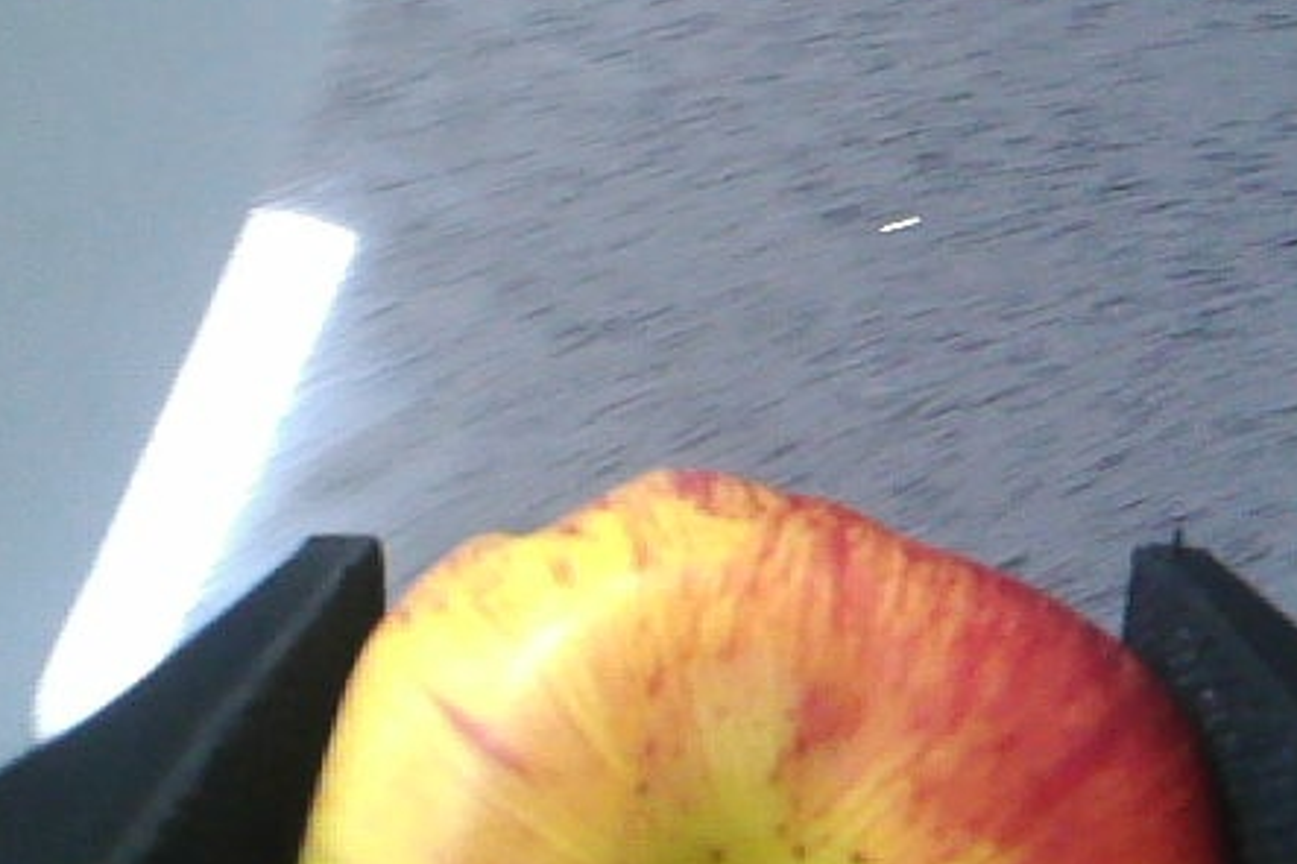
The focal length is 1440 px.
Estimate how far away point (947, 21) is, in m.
0.29
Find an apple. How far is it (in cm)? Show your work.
Pixel: (704, 757)
Edges: (329, 752), (1198, 752)
Span in pixels = 1198 − 329 = 869 px
Real span ≈ 5.3 cm
Depth = focal length × real span / span in pixels = 1440 × 5.3 / 869 = 8.8 cm
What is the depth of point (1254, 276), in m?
0.27
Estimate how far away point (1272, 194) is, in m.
0.27
